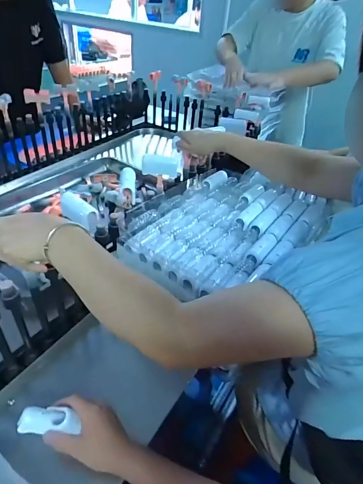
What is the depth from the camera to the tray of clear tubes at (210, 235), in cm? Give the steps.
Edges: (117, 255), (328, 205)
Actual size across the view ≈ 41.6 cm
Size in the image = √((328 − 117)² + (255 − 205)²) = 217 px
Focal length ≈ 330 px
Depth = focal length × actual size ÷ size in the image = 330 × 41.6 ÷ 217 = 63.3 cm
